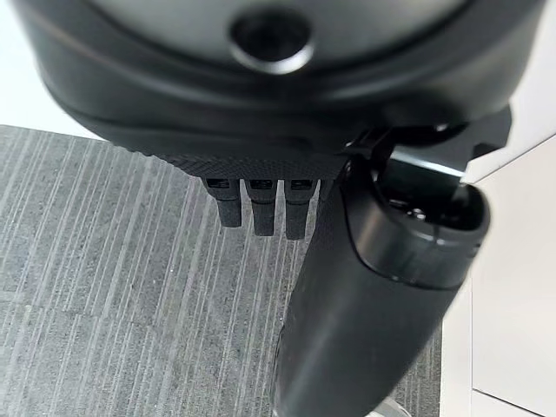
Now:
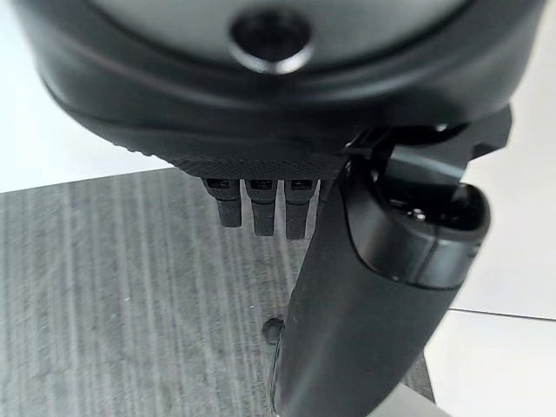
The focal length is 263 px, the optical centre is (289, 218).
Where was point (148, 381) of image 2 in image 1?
[164, 354]
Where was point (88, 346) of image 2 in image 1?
[123, 300]
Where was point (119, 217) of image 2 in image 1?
[190, 194]
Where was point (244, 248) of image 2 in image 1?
[291, 260]
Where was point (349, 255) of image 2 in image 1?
on the gripper
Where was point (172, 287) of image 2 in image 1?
[214, 274]
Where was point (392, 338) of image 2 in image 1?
on the gripper
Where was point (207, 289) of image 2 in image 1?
[245, 287]
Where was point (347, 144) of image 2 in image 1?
on the gripper
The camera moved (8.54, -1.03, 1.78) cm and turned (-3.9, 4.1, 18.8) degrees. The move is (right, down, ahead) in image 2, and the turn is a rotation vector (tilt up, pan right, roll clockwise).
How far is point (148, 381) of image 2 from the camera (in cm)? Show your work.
Match in image 1: (164, 354)
Lens distortion: small
Without the rotation = (164, 354) rotated by (3.9, -4.1, -18.8) degrees = (194, 371)
Disparity in x = 194 - 148 = 46 px
Pixels from centre = 194 - 289 = -95 px
Depth = (focal length * move right - pixels from centre * move ahead) / disparity = (263 * 8.54 - (-95) * 1.78) / 46 = (2246.02 - (-169.1)) / 46 = 2415.12 / 46 = 52.5 cm
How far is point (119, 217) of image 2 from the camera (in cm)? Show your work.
Match in image 1: (190, 194)
Lens distortion: small
Without the rotation = (190, 194) rotated by (3.9, -4.1, -18.8) degrees = (162, 213)
Disparity in x = 162 - 119 = 43 px
Pixels from centre = 162 - 289 = -127 px
Depth = (focal length * move right - pixels from centre * move ahead) / disparity = (263 * 8.54 - (-127) * 1.78) / 43 = (2246.02 - (-226.06)) / 43 = 2472.08 / 43 = 57.5 cm
